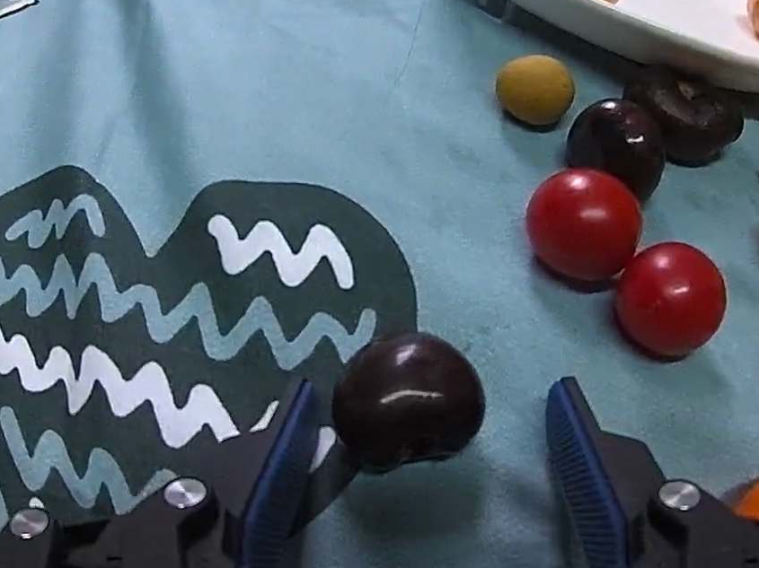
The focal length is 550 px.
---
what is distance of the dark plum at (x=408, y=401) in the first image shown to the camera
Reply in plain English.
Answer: In camera coordinates, the dark plum at (x=408, y=401) in the first image shown has a depth of 4.0 inches.
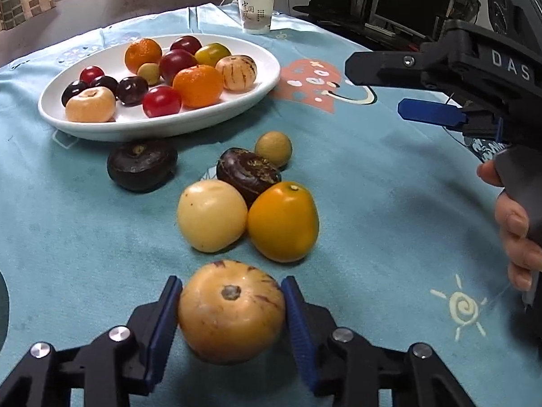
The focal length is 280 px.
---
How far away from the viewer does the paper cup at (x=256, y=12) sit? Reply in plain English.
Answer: The distance from the camera to the paper cup at (x=256, y=12) is 15.7 inches.
